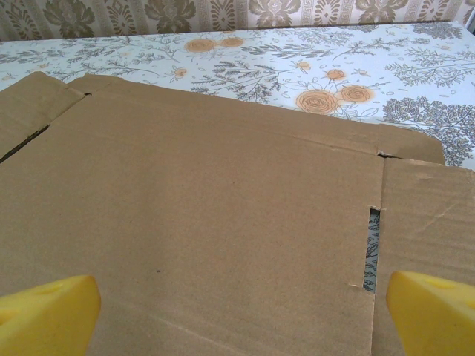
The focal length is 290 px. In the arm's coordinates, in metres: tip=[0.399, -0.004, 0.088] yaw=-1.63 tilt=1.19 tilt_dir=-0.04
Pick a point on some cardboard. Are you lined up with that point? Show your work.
Cardboard: pixel (208, 208)
Spot straight below the gripper: (249, 341)
Gap right in the picture ~ -0.026 m
Gap up in the picture ~ 0.082 m
Picture right, in the arm's axes = (cos(yaw), sin(yaw)) = (cos(-1.63), sin(-1.63)) = (-0.059, -0.998)
Picture up, in the arm's axes = (-sin(yaw), cos(yaw)) = (0.998, -0.059)
Move = gap right * picture right + gap up * picture up = -0.026 * (-0.059, -0.998) + 0.082 * (0.998, -0.059) = (0.083, 0.021) m
New position = tip + move = (0.399, -0.004) + (0.083, 0.021) = (0.482, 0.017) m
Length of the move = sqrt(0.083**2 + 0.021**2) = 0.086 m
Lined up (within 0.02 m)? 0.086 >= 0.02, so no
